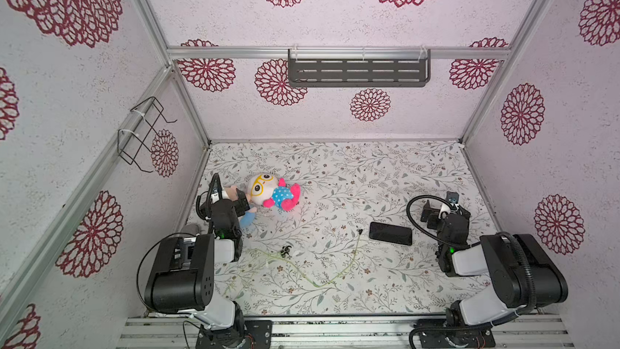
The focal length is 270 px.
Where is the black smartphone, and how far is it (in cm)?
(376, 229), 96.6 cm
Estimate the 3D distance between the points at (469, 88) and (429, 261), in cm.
68.8
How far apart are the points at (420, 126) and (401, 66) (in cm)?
37.0
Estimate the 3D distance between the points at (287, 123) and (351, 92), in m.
0.31
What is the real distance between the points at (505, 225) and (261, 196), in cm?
91.1
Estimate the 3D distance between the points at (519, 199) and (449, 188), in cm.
22.6
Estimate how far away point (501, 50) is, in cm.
95.2
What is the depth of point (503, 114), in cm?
103.3
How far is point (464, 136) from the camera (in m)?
1.26
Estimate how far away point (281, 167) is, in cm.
114.5
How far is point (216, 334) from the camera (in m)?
0.65
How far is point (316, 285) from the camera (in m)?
0.84
